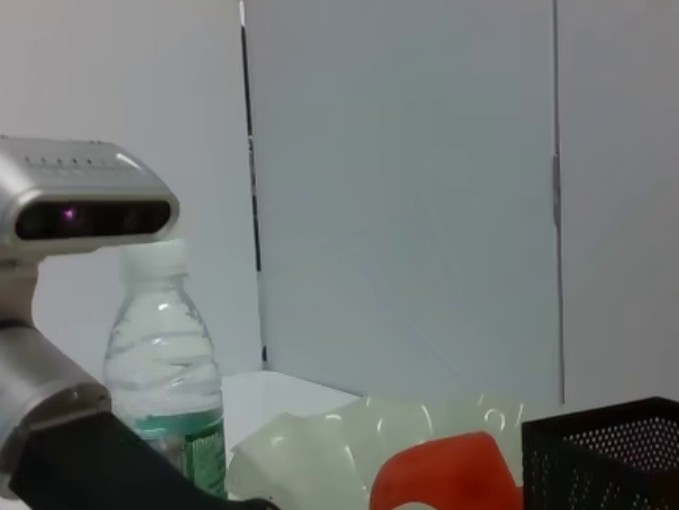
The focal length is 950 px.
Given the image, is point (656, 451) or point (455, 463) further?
point (455, 463)

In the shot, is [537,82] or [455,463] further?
[537,82]

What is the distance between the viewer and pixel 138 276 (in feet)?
1.58

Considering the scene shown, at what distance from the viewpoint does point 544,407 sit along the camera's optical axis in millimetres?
677

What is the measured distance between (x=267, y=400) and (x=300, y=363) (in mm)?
84

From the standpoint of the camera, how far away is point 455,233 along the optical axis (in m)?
0.73

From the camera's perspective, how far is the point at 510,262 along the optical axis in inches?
27.14

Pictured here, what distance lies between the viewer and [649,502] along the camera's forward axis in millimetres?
307

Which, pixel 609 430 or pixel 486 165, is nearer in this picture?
pixel 609 430

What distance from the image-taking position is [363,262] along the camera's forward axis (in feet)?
2.75

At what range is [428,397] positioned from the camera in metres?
0.78

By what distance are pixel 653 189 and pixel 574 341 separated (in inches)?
4.88

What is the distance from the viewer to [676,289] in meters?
0.58

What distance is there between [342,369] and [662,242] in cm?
37.7

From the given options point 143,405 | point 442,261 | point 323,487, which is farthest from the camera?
point 442,261

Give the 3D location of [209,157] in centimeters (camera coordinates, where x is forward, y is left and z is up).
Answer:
(94.9, 12.8, 9.6)

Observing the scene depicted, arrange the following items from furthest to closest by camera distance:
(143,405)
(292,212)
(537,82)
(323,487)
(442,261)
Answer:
(292,212)
(442,261)
(537,82)
(323,487)
(143,405)

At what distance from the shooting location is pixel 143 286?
0.48m

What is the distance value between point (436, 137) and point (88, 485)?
0.47 meters

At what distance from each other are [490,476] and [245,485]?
0.12 metres

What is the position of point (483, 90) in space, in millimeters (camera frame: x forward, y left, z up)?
(692, -105, 120)

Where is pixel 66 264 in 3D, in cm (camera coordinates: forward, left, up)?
(88.7, 25.0, -0.9)

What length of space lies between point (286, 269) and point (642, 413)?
0.58 metres
